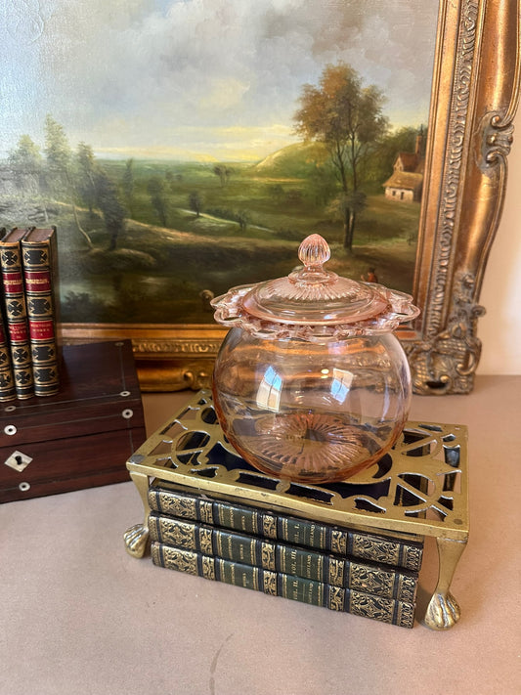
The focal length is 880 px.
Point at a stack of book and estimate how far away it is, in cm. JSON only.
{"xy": [284, 553], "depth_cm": 58.0}
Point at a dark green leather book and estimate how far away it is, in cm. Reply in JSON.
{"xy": [287, 528], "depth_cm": 57.6}
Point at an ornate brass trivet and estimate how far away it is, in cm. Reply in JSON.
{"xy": [354, 501], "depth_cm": 57.1}
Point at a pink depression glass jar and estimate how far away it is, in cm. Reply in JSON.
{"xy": [312, 371], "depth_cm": 59.0}
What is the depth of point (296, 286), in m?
0.579
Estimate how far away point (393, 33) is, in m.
0.713
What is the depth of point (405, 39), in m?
0.713
